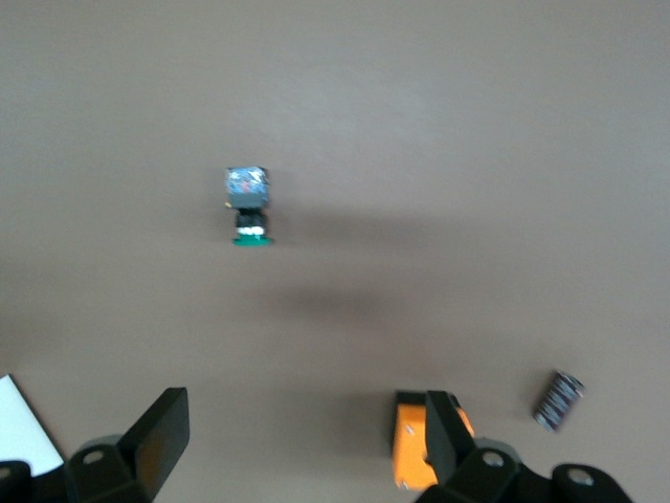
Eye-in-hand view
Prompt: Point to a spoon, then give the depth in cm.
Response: No spoon in view, so I can't say.

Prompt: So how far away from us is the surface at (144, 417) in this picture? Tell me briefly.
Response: About 12.6 cm from the camera.

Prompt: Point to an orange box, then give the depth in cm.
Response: (411, 453), 42.3 cm

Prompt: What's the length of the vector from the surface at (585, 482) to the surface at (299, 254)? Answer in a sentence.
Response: It comes to 36.4 cm.

